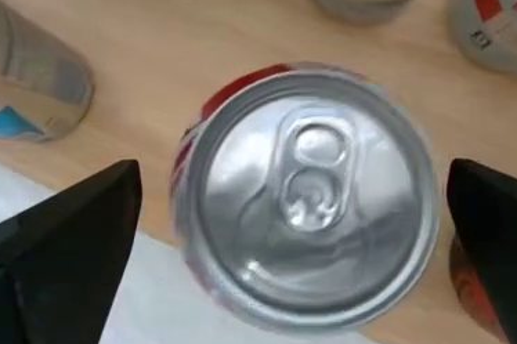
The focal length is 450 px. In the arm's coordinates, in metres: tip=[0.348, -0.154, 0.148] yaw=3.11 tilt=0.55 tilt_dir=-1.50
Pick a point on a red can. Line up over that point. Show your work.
Red can: at (306, 195)
Going straight down, the gripper lands at: (295, 187)
Gap right in the image ≈ 0.001 m
Gap up in the image ≈ -0.002 m
Image right, in the arm's axes = (cos(yaw), sin(yaw)) = (cos(3.11), sin(3.11)) = (-1.000, 0.032)
Image up, in the arm's axes = (-sin(yaw), cos(yaw)) = (-0.032, -1.000)
Move = gap right · image right + gap up · image up = 0.001 · (-1.000, 0.032) + (-0.002) · (-0.032, -1.000) = (-0.001, 0.002) m
New position = tip + move = (0.348, -0.154) + (-0.001, 0.002) = (0.347, -0.152) m
Length of the move = √((-0.001)² + 0.002²) = 0.002 m
Lined up already (within 0.02 m)? 0.002 < 0.02, so yes
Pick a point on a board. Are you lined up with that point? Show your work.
Board: at (159, 43)
Going straight down, the gripper lands at: (295, 187)
Gap right in the image ≈ -0.063 m
Gap up in the image ≈ 0.072 m
Image right, in the arm's axes = (cos(yaw), sin(yaw)) = (cos(3.11), sin(3.11)) = (-1.000, 0.032)
Image up, in the arm's axes = (-sin(yaw), cos(yaw)) = (-0.032, -1.000)
Move = gap right · image right + gap up · image up = -0.063 · (-1.000, 0.032) + 0.072 · (-0.032, -1.000) = (0.061, -0.074) m
New position = tip + move = (0.348, -0.154) + (0.061, -0.074) = (0.409, -0.228) m
Length of the move = √(0.061² + (-0.074)²) = 0.096 m
Lined up (within 0.02 m)? 0.096 ≥ 0.02, so no
